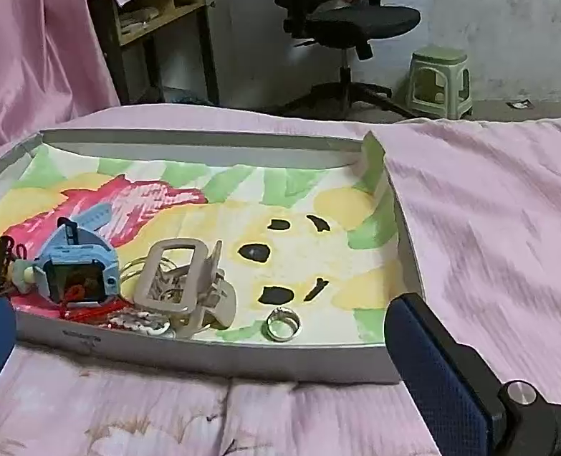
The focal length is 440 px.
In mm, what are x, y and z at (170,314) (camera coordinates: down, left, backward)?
(47, 57, -225)

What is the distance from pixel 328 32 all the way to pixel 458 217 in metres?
1.344

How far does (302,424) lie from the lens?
19.6cm

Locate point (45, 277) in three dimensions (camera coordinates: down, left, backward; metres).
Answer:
(0.033, 0.138, -0.235)

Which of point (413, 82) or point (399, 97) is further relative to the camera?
point (399, 97)

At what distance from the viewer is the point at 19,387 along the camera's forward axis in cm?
19.6

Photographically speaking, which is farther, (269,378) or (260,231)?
(260,231)

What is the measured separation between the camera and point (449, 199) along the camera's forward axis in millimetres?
370

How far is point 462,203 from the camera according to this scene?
0.362m

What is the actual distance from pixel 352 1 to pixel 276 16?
0.371 meters

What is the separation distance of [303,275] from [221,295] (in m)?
0.066

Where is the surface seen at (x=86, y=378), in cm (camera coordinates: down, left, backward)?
(8.5, 10.1, -21.4)

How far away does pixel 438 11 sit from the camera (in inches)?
71.20

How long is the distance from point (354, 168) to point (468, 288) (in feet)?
0.548

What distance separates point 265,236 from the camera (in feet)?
1.077

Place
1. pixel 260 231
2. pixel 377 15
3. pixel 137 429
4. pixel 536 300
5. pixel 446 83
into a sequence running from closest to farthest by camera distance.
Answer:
1. pixel 137 429
2. pixel 536 300
3. pixel 260 231
4. pixel 377 15
5. pixel 446 83

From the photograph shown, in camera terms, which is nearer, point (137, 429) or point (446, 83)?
point (137, 429)

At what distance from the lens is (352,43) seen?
1.572 meters

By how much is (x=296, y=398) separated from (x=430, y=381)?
13.3cm

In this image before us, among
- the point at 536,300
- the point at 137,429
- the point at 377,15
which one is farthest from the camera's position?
the point at 377,15

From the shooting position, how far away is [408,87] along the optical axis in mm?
1864

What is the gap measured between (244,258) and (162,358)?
10.6 cm

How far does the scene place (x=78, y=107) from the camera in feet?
2.985
